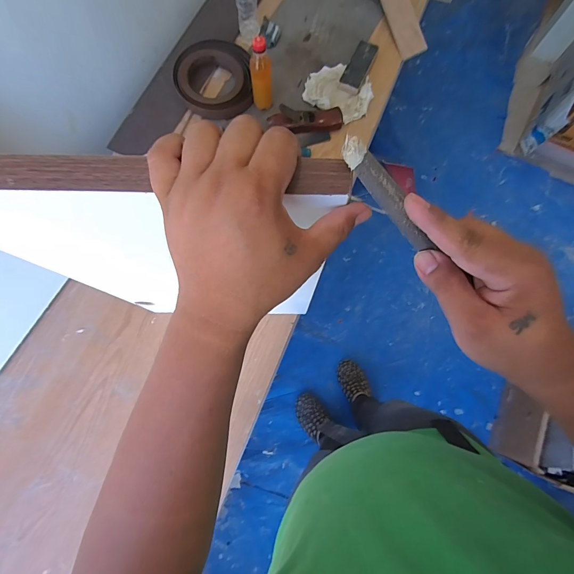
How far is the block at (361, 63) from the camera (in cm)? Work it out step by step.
Opposite edges: (370, 43), (347, 90)
Real size ≈ 14.7 cm
Size in pixels = √((370 - 347)² + (90 - 43)²) = 52 px
Focal length ≈ 320 px
Distance from the camera = focal length · real size / size in pixels = 320 · 14.7 / 52 = 90.5 cm
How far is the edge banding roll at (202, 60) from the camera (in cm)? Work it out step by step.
Opposite edges: (213, 39), (213, 120)
Real size ≈ 21.5 cm
Size in pixels = 120 - 39 = 81 px
Distance from the camera = focal length · real size / size in pixels = 320 · 21.5 / 81 = 84.9 cm
